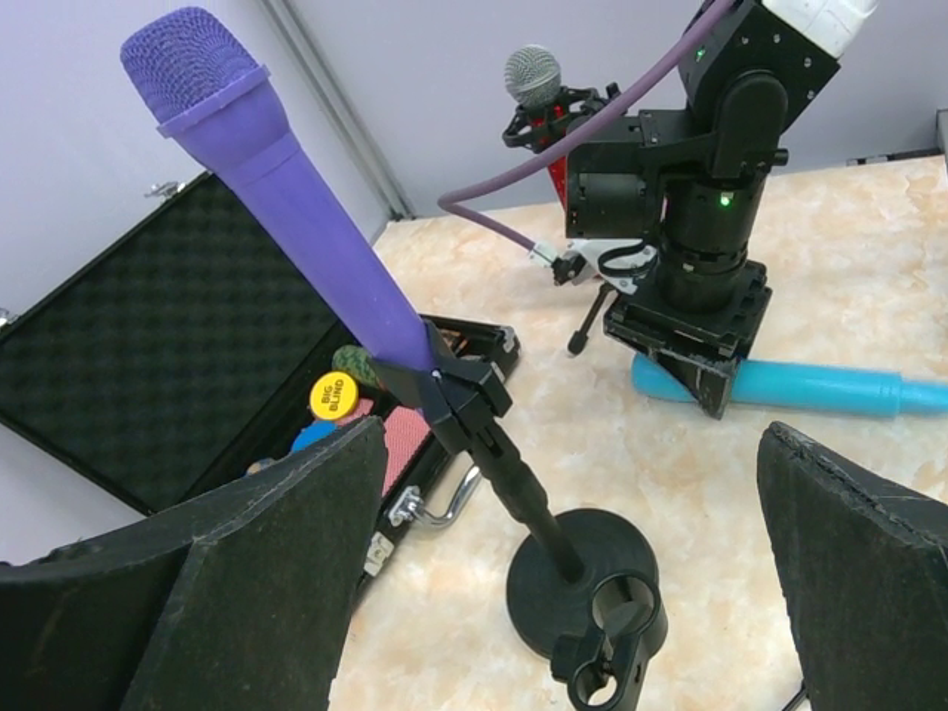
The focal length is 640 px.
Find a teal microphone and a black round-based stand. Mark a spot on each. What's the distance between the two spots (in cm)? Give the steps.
Teal microphone: pixel (852, 391), depth ~ 46.1 cm
Black round-based stand: pixel (547, 600), depth ~ 43.9 cm
Offset in the image plane ~ 26.2 cm
Depth offset = 46.1 - 43.9 = 2.2 cm
Total distance = sqrt(offset in the image plane**2 + depth offset**2) = sqrt(26.2**2 + 2.2**2) = 26.3 cm
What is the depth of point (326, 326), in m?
0.711
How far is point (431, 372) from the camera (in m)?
0.311
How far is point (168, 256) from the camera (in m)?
0.608
